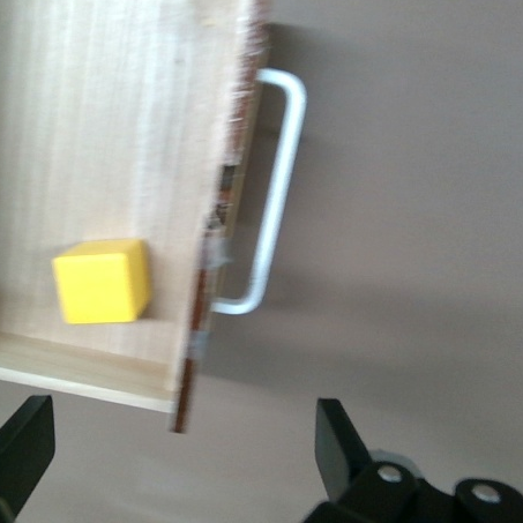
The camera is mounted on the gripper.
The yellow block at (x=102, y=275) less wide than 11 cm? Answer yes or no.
Yes.
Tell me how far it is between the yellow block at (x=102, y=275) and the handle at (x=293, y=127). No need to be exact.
Roughly 16 cm.
